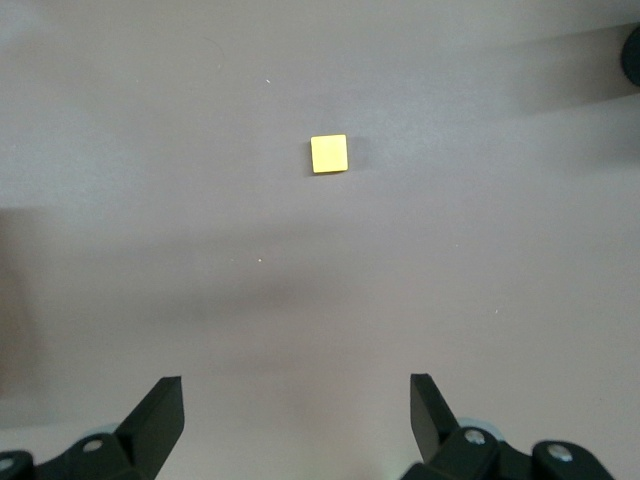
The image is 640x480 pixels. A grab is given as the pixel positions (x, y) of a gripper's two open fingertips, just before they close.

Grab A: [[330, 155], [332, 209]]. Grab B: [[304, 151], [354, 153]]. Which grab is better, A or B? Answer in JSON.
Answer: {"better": "B", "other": "finger_hits_object"}

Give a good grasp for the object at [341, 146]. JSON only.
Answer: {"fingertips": [[307, 155], [352, 153]]}

